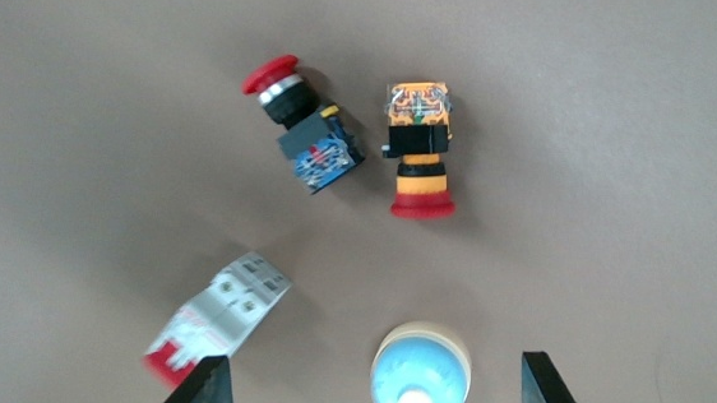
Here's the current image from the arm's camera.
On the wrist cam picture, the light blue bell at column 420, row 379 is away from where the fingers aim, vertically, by 71 mm down.
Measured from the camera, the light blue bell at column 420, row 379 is 291 mm away.
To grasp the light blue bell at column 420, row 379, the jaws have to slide right.
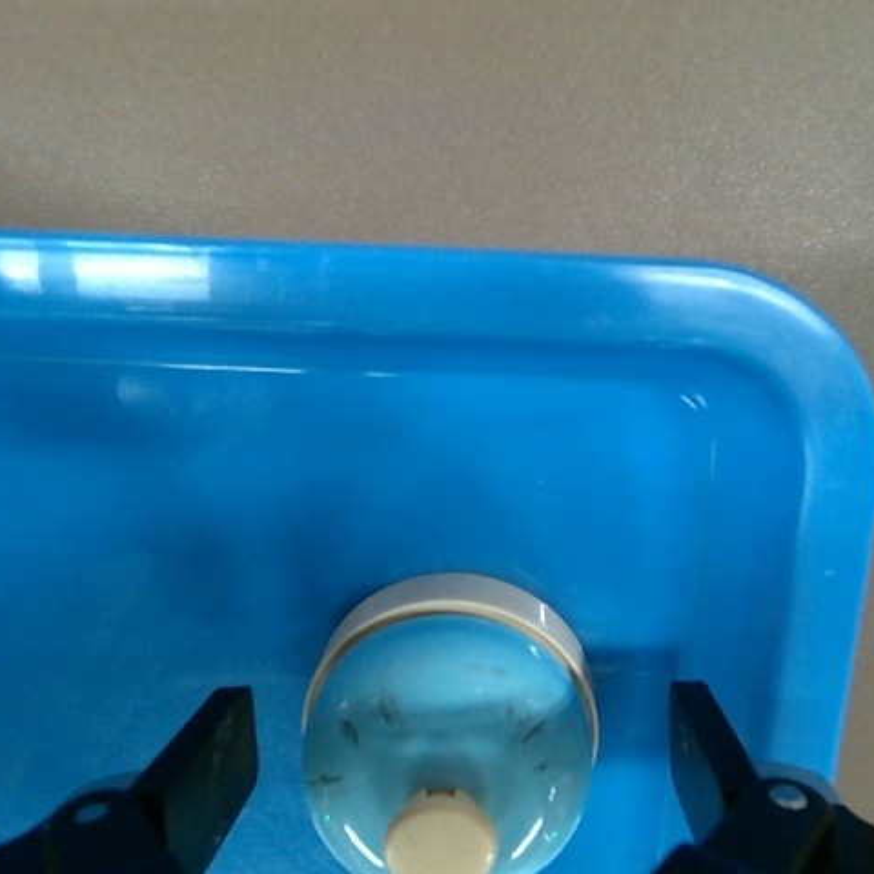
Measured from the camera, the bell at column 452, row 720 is 127 mm away.
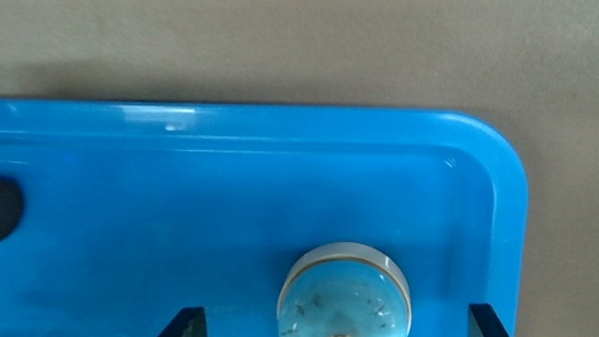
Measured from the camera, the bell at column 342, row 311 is 186 mm away.
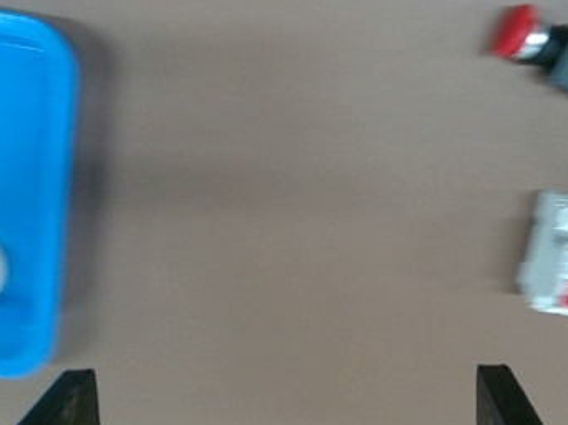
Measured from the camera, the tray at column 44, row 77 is 437 mm away.
